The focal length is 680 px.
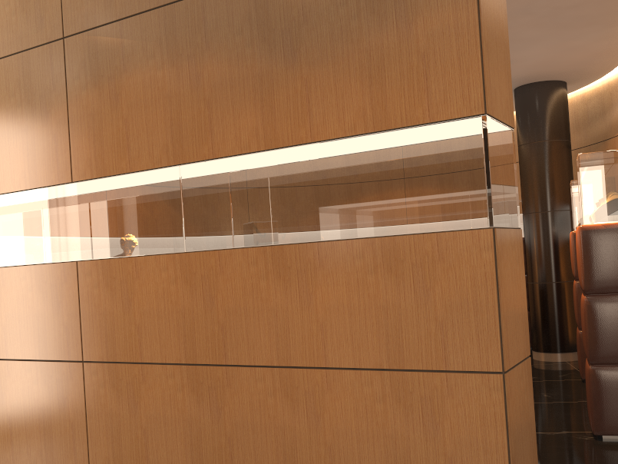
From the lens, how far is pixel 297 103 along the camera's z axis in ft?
9.26

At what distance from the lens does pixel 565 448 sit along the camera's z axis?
4.55 metres

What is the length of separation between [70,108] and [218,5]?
3.35ft

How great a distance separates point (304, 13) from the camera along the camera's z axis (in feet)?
9.22

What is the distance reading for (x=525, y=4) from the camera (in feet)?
18.1

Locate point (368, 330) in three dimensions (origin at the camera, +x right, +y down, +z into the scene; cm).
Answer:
(23, 39, 266)

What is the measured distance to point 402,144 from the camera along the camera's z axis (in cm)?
259

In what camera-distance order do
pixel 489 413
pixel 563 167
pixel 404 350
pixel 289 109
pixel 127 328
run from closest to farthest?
1. pixel 489 413
2. pixel 404 350
3. pixel 289 109
4. pixel 127 328
5. pixel 563 167

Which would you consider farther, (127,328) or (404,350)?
(127,328)

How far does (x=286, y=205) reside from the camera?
112 inches

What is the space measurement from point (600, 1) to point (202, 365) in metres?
4.50

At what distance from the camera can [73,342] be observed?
351 cm

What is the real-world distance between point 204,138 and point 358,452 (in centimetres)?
150

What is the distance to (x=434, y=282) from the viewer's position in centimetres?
252

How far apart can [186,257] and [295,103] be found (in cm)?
88

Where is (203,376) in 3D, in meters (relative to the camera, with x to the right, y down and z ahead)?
(-0.48, 0.65, 3.07)

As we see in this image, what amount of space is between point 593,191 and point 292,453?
305cm

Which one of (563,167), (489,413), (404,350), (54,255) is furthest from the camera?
(563,167)

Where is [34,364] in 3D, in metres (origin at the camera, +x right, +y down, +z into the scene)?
(-1.48, 0.71, 3.66)

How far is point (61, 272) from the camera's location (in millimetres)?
3549

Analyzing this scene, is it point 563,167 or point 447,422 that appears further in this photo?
point 563,167

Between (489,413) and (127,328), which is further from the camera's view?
(127,328)

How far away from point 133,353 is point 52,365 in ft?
1.94
